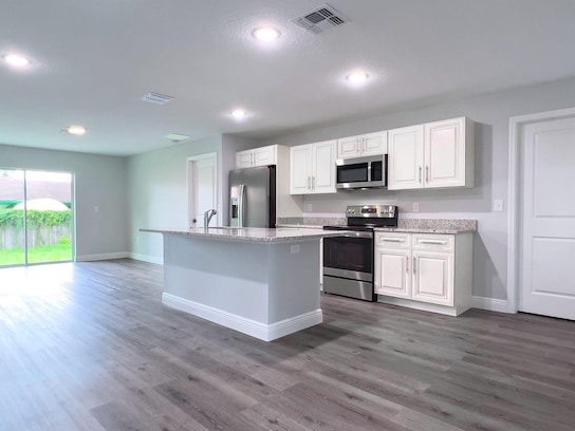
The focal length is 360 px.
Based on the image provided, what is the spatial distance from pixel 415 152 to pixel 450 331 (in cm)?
200

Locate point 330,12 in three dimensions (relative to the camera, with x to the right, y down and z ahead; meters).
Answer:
(0.27, -1.31, 2.37)

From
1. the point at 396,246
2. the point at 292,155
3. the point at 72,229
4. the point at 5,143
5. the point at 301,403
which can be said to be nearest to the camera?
the point at 301,403

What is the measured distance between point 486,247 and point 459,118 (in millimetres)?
1443

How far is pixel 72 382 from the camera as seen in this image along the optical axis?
229 centimetres

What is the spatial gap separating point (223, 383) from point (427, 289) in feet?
8.35

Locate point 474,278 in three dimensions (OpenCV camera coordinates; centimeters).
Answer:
(211, 71, 417)

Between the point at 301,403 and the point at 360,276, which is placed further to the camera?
the point at 360,276

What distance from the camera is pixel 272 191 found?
556 cm

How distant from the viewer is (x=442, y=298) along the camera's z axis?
12.6 feet

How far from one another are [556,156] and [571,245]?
2.93 feet

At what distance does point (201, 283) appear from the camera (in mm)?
3777

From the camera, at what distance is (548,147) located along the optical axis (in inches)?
149

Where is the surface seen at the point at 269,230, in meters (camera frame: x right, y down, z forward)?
(-0.19, 0.16, 3.71)

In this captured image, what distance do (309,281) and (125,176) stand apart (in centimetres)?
668

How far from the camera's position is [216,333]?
3.27 meters

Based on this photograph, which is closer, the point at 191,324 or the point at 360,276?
the point at 191,324

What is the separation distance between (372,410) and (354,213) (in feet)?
10.6

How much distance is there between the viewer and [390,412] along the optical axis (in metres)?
1.99

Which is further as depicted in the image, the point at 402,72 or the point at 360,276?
the point at 360,276

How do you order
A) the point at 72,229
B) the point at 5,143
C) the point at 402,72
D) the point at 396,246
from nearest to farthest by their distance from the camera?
the point at 402,72 < the point at 396,246 < the point at 5,143 < the point at 72,229

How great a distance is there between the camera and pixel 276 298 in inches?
124

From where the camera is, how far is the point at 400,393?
220 cm
